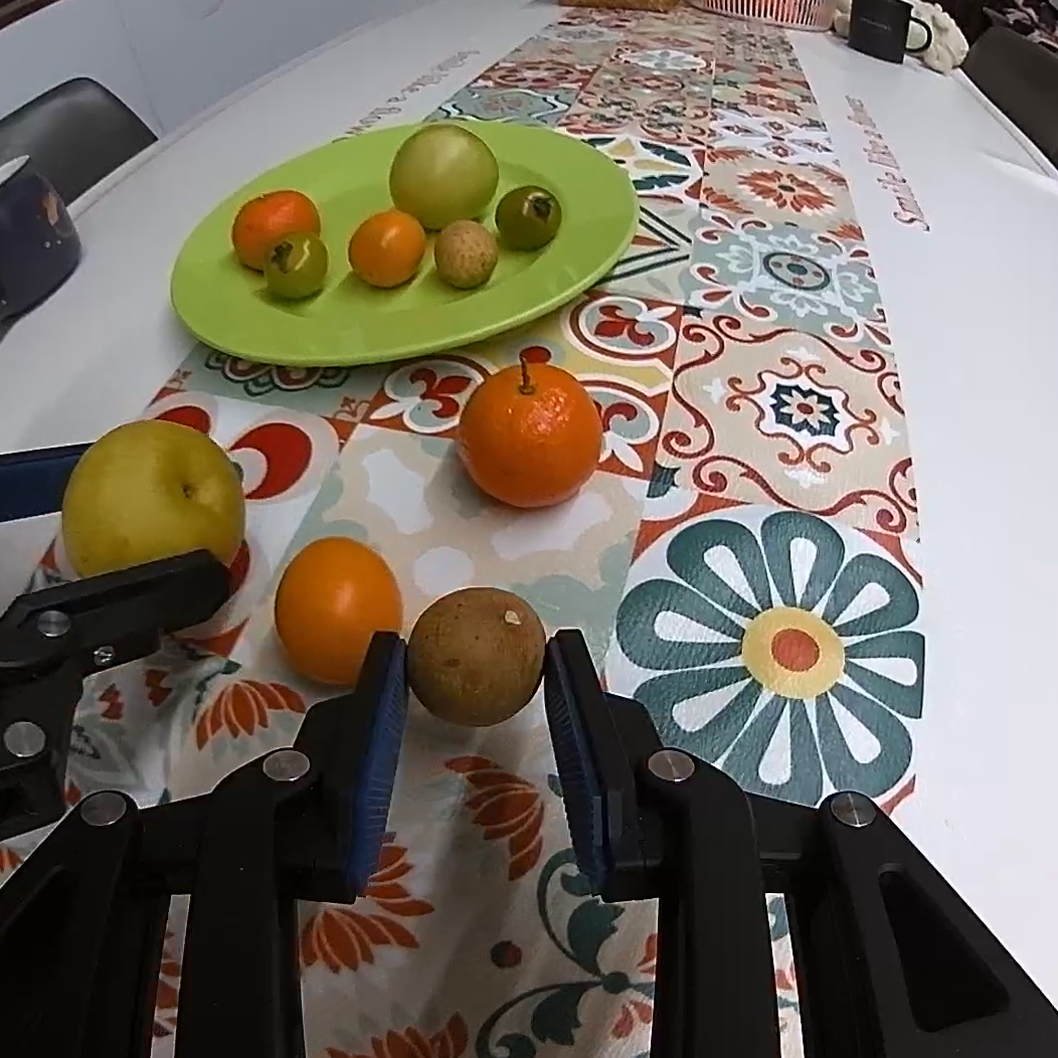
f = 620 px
Please work out how wide the stemmed bumpy orange is.
[A] 2.2 cm [B] 4.0 cm
Answer: [B]
which of the smooth orange citrus fruit seen at (339, 610) and the patterned tablecloth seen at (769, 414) does the camera see from farther away
[A] the patterned tablecloth [B] the smooth orange citrus fruit
Answer: [A]
Of the stemmed bumpy orange and the small round brown fruit seen at (475, 656), which has the smaller depth?
[A] the small round brown fruit [B] the stemmed bumpy orange
Answer: [A]
